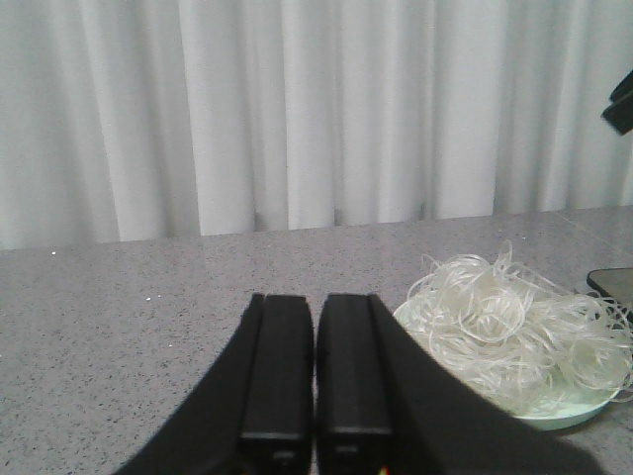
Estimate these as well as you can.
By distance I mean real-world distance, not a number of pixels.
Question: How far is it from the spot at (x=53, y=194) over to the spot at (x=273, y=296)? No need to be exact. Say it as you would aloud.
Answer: Seven hundred seventeen millimetres.

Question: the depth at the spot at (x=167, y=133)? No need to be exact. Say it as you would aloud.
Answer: Seven hundred eighteen millimetres.

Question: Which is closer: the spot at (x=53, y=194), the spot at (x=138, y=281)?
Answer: The spot at (x=138, y=281).

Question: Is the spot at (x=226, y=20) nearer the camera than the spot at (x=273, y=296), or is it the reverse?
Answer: The spot at (x=273, y=296).

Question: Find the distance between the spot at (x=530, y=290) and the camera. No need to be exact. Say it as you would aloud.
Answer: Three hundred eighty-three millimetres.

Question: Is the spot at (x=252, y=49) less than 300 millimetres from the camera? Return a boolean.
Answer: False

